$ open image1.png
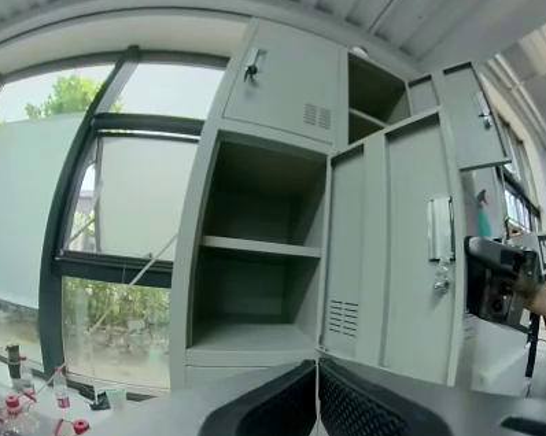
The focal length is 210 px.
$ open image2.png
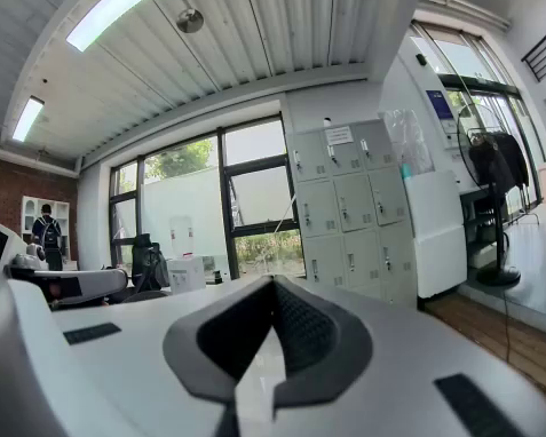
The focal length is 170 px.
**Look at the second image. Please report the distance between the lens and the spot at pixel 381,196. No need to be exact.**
Around 1.23 metres

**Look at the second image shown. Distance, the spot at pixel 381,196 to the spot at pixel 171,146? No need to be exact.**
Around 3.03 metres

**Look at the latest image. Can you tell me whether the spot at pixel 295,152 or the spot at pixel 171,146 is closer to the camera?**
The spot at pixel 295,152

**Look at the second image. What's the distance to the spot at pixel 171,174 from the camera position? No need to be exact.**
Around 2.51 metres

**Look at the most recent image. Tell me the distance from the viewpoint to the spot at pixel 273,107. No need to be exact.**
Around 2.00 metres

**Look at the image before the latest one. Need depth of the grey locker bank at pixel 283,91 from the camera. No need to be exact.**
Around 0.48 metres

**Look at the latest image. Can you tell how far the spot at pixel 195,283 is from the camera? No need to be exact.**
Around 1.78 metres

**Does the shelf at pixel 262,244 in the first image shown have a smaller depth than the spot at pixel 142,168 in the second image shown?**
Yes

